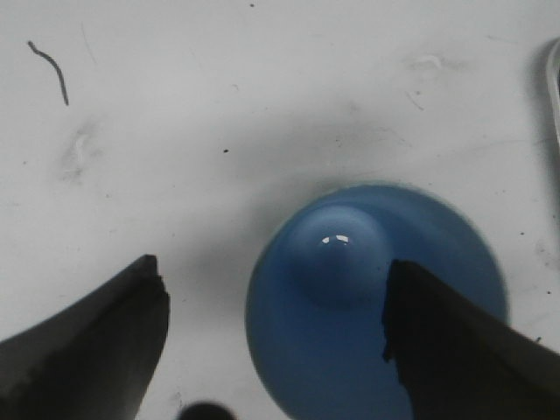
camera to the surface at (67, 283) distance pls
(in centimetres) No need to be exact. approx. 20 cm
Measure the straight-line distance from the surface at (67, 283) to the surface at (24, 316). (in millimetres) approx. 25 mm
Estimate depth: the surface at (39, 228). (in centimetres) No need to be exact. approx. 20 cm
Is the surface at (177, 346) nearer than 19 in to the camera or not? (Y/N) Y
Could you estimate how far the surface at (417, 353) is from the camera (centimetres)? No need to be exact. approx. 10 cm
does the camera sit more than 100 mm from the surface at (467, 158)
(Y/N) Y
